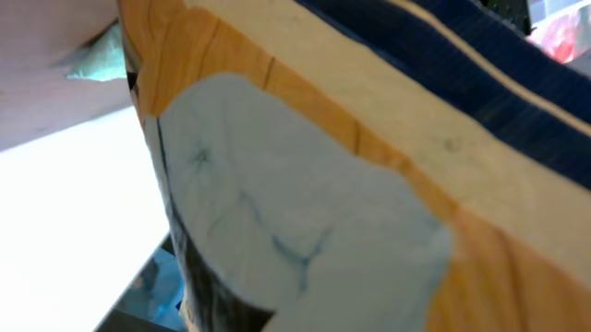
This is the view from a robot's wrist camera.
Input: The surface at 27,167 vs the surface at 97,141: is the first one nearer the camera?
A) No
B) Yes
Output: B
Input: Measure the surface at 96,161 to the surface at 97,141, straight line.
A) 2.3 inches
B) 3.8 inches
C) 0.8 inches
D) 1.4 inches
Output: A
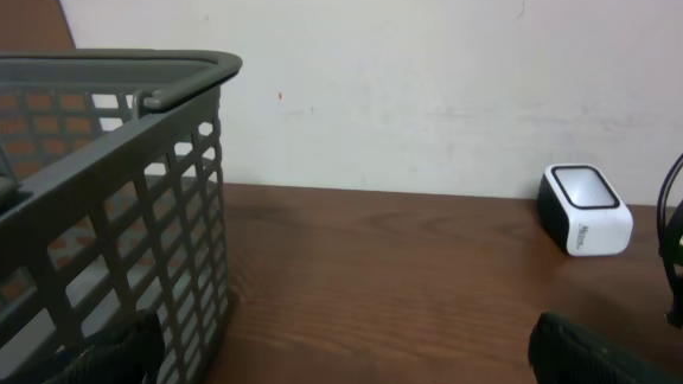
Input: The surface at 419,144 vs the surface at 58,279: is the first one nearer the camera?
A) Yes
B) No
Output: B
Input: Measure the surface at 419,144 to the surface at 331,181, straight line.
A) 6.9 inches
B) 3.5 inches
Output: A
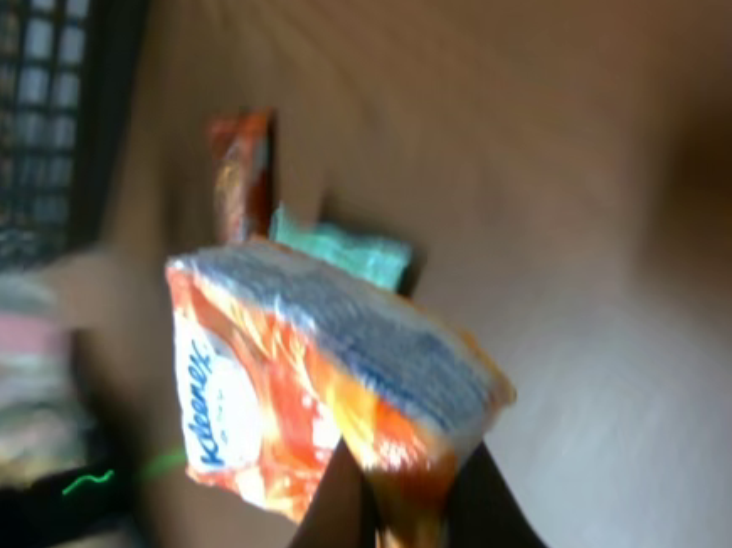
Input: The surface at 199,9 vs the surface at 443,125: is the first one nearer the camera?
A) No
B) Yes
Output: A
Input: Measure the surface at 241,370 to the surface at 290,474, straight line.
Output: 0.9 inches
